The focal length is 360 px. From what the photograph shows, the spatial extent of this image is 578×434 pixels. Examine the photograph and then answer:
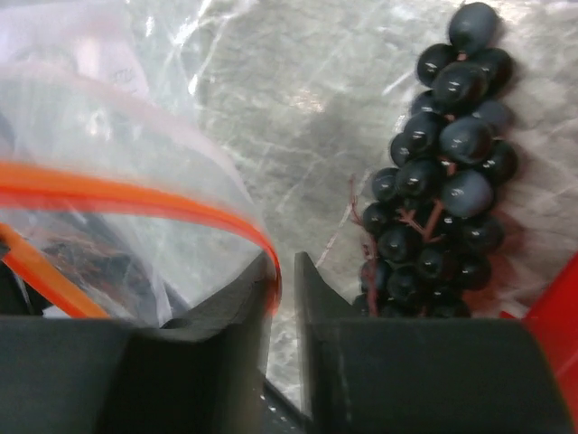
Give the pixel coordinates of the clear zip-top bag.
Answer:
(118, 118)

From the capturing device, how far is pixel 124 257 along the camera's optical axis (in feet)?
1.223

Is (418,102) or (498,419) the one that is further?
(418,102)

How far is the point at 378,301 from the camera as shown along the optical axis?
0.172m

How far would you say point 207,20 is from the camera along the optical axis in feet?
0.737

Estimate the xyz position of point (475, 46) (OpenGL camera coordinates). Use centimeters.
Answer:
(7.0, 6.6, -13.7)

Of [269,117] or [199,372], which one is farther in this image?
[269,117]

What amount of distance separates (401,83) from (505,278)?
0.355ft

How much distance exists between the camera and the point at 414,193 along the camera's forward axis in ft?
0.497

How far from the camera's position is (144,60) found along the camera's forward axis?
0.269 meters

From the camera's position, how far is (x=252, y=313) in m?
0.089

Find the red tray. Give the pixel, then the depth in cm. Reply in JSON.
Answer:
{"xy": [555, 326], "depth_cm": 9.4}

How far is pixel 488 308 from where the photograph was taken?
18.2 cm

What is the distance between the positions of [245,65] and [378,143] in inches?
3.87

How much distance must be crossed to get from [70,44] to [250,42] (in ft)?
0.672

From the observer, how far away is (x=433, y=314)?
158 millimetres

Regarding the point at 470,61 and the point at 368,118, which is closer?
the point at 470,61

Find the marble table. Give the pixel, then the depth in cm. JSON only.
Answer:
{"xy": [298, 90], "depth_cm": 20.4}

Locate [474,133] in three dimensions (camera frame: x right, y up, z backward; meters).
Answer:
(0.064, 0.029, -0.126)

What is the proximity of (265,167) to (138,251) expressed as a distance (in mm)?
196
